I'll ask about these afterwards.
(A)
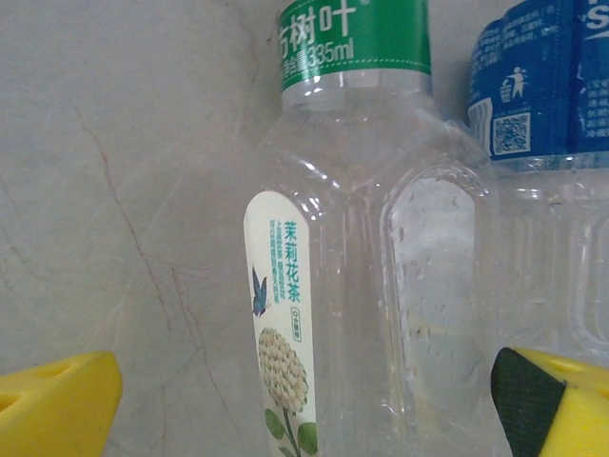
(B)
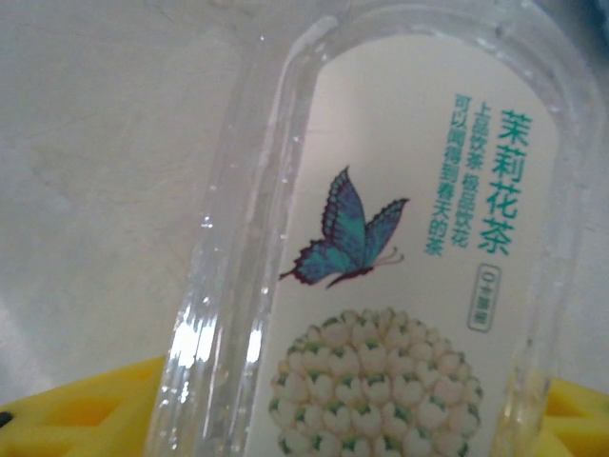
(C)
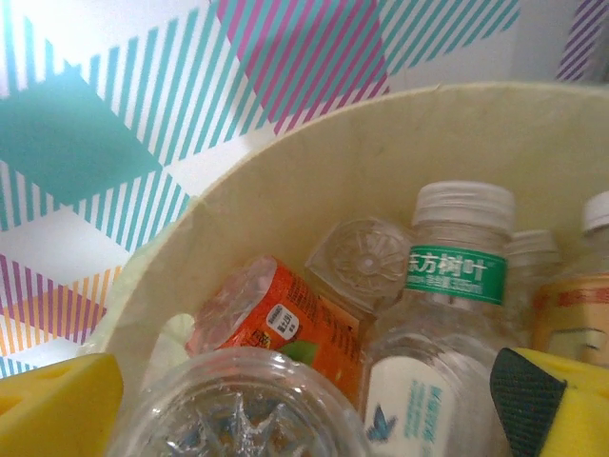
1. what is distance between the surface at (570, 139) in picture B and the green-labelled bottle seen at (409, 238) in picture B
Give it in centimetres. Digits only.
11.2
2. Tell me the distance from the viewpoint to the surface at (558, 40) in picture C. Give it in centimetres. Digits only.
25.7
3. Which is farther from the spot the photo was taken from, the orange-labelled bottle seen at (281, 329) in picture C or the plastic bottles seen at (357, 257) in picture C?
plastic bottles
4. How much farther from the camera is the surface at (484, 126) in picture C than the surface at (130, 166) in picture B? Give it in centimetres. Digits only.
5.5
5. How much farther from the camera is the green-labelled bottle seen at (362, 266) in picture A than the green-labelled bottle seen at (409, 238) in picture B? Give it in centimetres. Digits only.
3.0
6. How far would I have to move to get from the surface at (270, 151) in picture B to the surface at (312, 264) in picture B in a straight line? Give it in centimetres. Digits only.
7.3
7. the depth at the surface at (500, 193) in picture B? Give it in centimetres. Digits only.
5.4
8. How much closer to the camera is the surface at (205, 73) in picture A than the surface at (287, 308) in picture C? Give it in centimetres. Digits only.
4.4
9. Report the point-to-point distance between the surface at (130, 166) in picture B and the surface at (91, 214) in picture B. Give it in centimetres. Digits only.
1.9
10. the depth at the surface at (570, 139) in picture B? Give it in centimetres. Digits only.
12.7
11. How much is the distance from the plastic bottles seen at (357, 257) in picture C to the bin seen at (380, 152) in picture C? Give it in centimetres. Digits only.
5.8
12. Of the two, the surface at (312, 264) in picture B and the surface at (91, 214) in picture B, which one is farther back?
surface at (91, 214) in picture B
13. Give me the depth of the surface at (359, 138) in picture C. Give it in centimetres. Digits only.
19.2
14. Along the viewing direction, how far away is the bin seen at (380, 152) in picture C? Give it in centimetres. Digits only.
19.8
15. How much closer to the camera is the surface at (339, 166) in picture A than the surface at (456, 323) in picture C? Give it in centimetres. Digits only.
5.2
